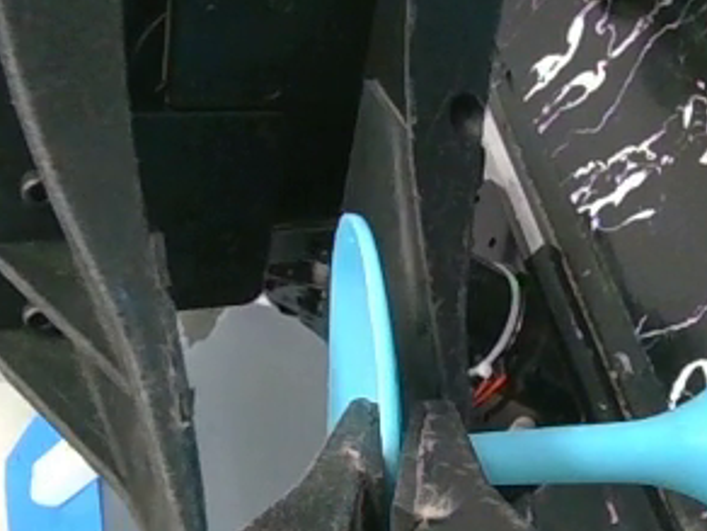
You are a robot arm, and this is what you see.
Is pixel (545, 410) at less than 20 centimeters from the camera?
No
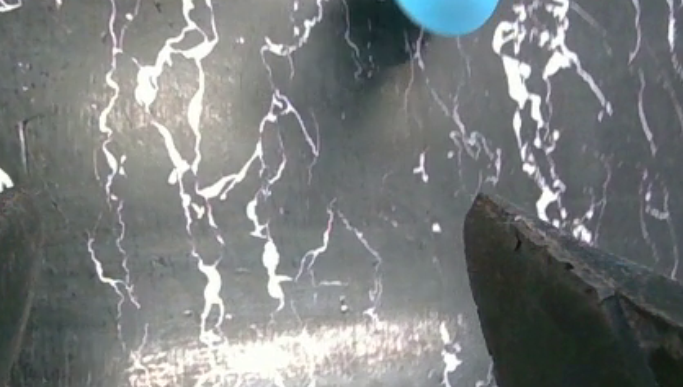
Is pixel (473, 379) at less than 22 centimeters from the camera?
No
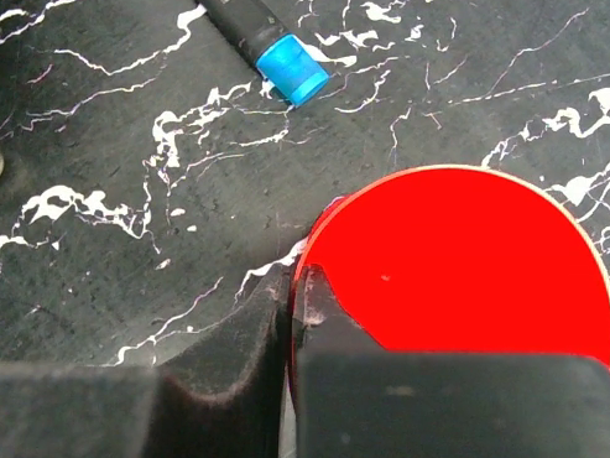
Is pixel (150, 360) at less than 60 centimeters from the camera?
Yes
